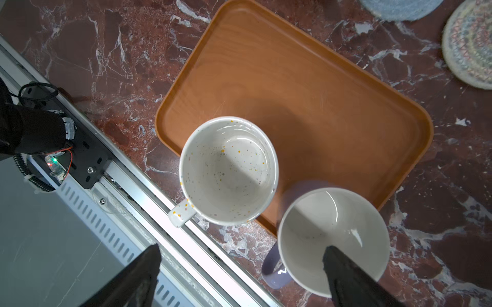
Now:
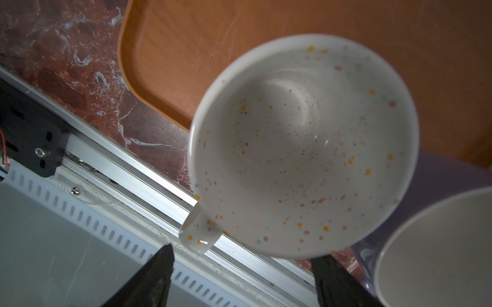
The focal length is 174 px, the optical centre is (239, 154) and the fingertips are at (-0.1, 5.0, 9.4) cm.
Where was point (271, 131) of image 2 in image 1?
[239, 166]
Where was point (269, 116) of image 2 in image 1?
[238, 157]
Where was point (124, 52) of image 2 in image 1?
[159, 116]
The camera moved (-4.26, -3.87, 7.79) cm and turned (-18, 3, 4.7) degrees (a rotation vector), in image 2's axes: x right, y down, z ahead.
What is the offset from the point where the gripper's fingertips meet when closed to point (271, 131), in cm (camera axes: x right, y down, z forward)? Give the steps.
Same point in image 1: (239, 166)
Lens distortion: small
Without the rotation = (239, 166) rotated by (18, -3, -4.7) degrees = (228, 111)
Shift in x = 228 - 271 = -43 px
Pixels from centre = 228 - 239 = -11 px
Depth = (focal length * move right - pixels from centre * move ahead) / shift = (174 * (-4.26) - (-11) * 7.79) / (-43) = (-741.24 - (-85.69)) / (-43) = -655.55 / (-43) = 15.2 cm
Right of the camera = (x - centre x) * depth / focal length = (271 - 239) * 15.2 / 174 = 2.8 cm
Down from the camera = (y - centre y) * depth / focal length = (131 - 154) * 15.2 / 174 = -2.0 cm
From the fingertips = (right, down, depth) - fingertips = (2.8, -2.0, 15.2) - (-0.1, 5.0, 9.4) = (2.9, -7.0, 5.8) cm
Between the fingers? no
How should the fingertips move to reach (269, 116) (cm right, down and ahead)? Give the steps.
Same point in image 1: (238, 157)
Lens distortion: small
Without the rotation = (238, 157) rotated by (18, -3, -4.7) degrees = (226, 101)
Shift in x = 226 - 269 = -43 px
Pixels from centre = 226 - 239 = -13 px
Depth = (focal length * move right - pixels from centre * move ahead) / shift = (174 * (-4.26) - (-13) * 7.79) / (-43) = (-741.24 - (-101.27)) / (-43) = -639.97 / (-43) = 14.9 cm
Right of the camera: about 2.6 cm
Down from the camera: about -3.0 cm
From the fingertips = (right, down, depth) - fingertips = (2.6, -3.0, 14.9) - (-0.1, 5.0, 9.4) = (2.7, -8.0, 5.5) cm
Between the fingers? no
